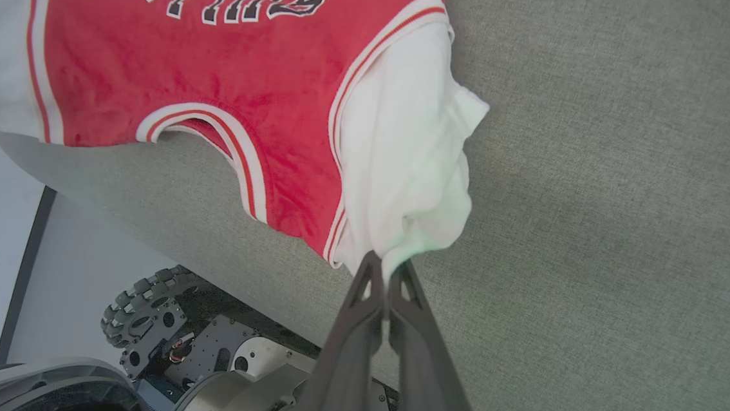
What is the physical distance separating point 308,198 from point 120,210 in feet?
0.677

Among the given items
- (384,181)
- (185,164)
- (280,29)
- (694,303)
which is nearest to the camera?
(384,181)

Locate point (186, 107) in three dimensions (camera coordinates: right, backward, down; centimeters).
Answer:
(-12.5, -22.6, -6.9)

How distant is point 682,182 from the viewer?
145 millimetres

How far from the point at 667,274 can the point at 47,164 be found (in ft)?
1.727

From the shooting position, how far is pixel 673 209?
146 mm

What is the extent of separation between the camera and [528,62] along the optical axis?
0.169 metres

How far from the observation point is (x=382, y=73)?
13.8 centimetres

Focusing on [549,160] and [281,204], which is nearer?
[549,160]

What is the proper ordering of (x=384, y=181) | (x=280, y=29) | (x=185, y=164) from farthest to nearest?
(x=185, y=164), (x=280, y=29), (x=384, y=181)

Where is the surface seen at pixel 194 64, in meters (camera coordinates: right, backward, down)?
(-0.122, -0.229, -0.100)

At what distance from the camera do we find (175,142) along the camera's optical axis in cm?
27.3

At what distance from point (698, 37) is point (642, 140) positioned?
6.2cm

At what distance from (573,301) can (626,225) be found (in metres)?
0.047

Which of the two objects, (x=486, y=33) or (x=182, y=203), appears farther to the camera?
(x=182, y=203)

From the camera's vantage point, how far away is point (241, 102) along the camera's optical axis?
0.215 metres

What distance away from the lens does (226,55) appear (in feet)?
0.726

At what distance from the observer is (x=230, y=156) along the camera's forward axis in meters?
0.229

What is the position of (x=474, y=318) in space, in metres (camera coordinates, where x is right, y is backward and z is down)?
(0.062, -0.177, 0.064)

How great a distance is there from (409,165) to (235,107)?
0.155 metres

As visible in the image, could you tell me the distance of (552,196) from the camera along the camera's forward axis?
0.163 meters

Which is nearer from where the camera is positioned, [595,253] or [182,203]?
[595,253]

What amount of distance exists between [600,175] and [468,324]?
0.349 ft
